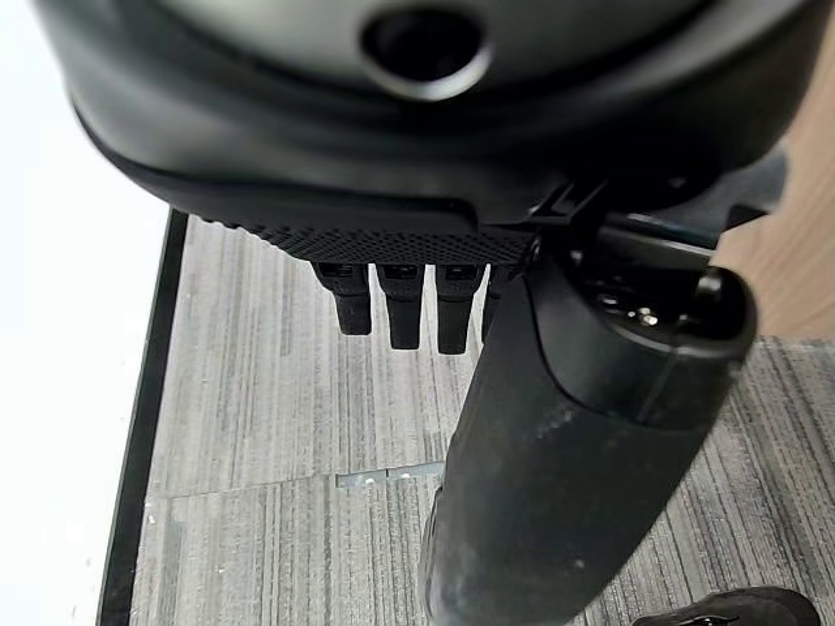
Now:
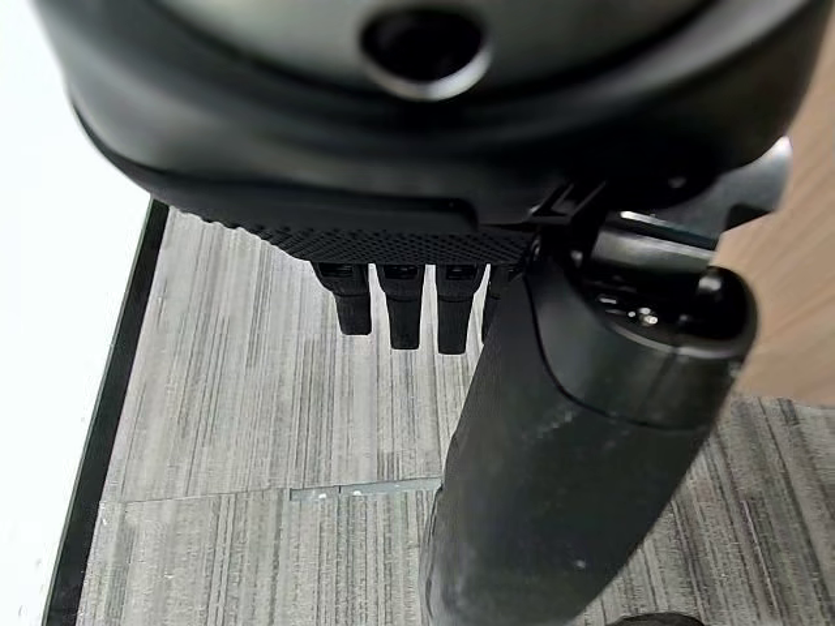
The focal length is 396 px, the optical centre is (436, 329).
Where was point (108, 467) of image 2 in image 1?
[151, 464]
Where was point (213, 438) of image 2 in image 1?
[253, 429]
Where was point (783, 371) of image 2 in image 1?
out of view
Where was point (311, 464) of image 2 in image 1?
[355, 449]
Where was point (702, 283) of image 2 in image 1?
on the gripper
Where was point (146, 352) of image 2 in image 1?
[180, 349]
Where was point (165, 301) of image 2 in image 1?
[193, 297]
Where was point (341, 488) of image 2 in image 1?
[388, 471]
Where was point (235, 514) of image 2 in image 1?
[282, 503]
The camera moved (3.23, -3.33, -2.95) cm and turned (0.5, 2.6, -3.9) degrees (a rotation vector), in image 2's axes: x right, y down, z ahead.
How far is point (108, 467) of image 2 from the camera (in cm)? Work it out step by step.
Same point in image 1: (151, 464)
Lens distortion: small
With the camera's turn undone = (151, 464) rotated by (-0.5, -2.6, 3.9) degrees = (113, 452)
Disparity in y = 452 - 467 = -15 px
Pixels from centre = 452 - 329 = 123 px
Depth = (focal length * move down - pixels from centre * move ahead) / disparity = (396 * (-3.33) - 123 * (-2.95)) / (-15) = (-1318.68 - (-362.85)) / (-15) = -955.83 / (-15) = 63.7 cm
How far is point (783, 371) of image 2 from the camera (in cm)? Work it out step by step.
Same point in image 1: out of view, so can't triangulate
Depth: about 43.3 cm
